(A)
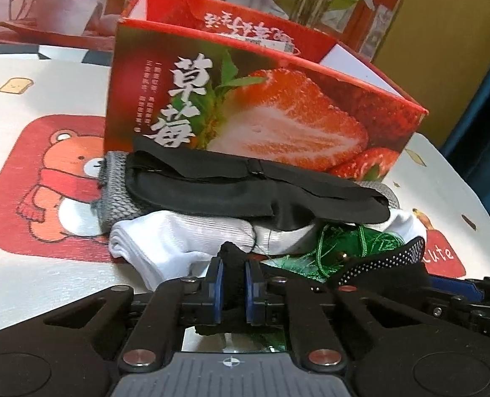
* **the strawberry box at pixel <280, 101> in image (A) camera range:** 23.6 cm.
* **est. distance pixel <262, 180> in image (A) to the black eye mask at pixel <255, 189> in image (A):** 1.3 cm.
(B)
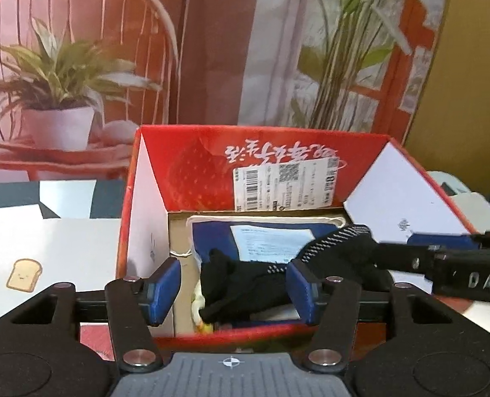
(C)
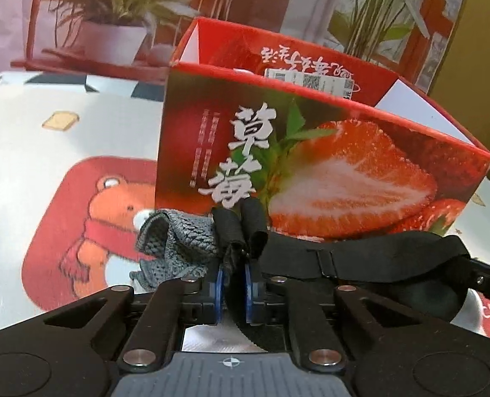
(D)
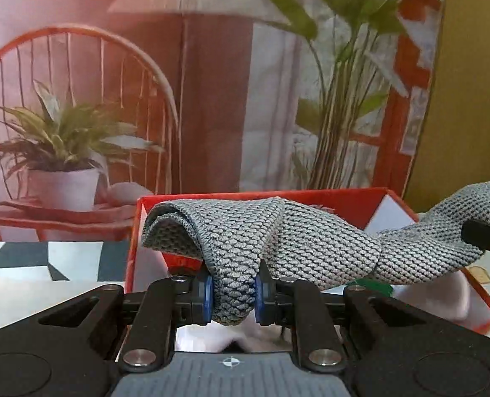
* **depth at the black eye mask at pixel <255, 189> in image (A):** 22.1 cm.
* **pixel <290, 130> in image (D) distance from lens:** 52.5 cm.
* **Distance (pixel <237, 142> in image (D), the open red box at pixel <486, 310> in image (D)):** 43.4 cm.
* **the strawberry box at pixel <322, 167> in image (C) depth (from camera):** 21.9 cm.
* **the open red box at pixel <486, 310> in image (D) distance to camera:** 19.4 cm.
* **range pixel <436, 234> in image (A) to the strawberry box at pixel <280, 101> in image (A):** 27.4 cm.
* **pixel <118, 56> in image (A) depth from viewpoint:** 18.4 cm.
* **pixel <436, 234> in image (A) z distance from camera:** 34.8 cm.
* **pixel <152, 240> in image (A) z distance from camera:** 17.1 cm.
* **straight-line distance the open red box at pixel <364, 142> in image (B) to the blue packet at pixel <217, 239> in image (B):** 20.2 cm.
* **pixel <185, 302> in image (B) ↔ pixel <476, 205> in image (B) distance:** 55.7 cm.
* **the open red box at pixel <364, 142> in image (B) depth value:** 34.7 cm.
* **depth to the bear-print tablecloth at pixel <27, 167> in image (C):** 24.1 cm.
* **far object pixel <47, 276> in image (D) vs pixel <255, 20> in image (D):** Pixel <255, 20> in image (D).
